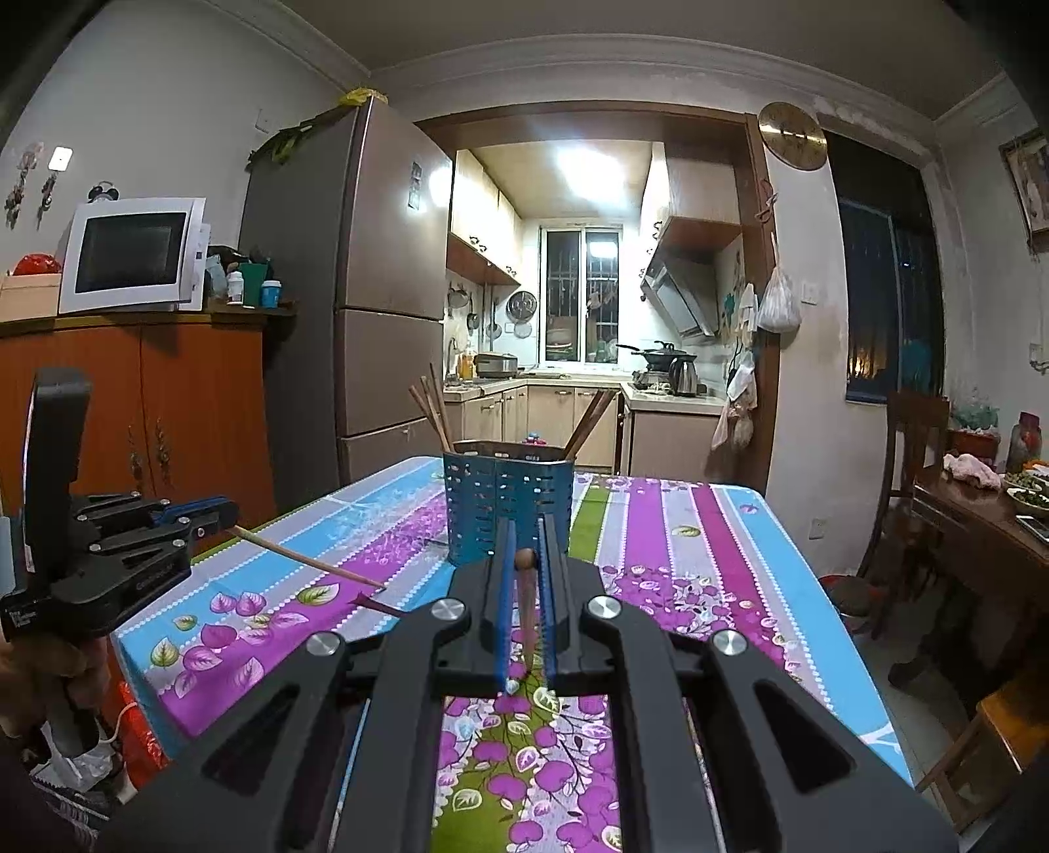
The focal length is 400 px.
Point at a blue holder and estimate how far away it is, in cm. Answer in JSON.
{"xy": [493, 481], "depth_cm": 42.9}
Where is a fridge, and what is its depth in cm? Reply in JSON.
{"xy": [351, 217], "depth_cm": 90.7}
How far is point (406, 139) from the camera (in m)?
1.02
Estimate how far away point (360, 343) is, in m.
1.03
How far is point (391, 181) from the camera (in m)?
1.02
